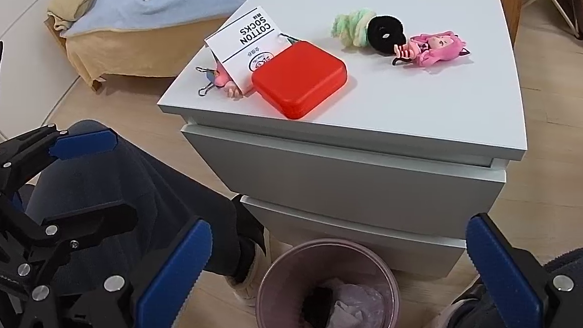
<question>Suppose the lens faces north horizontally: is the pink doll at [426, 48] more to the east or west of the image centre?</question>
<answer>east</answer>
<question>Compared with the spot now at the image centre, does the pink doll slip out of the picture earlier or later when the camera turns left?</question>
<answer>earlier</answer>
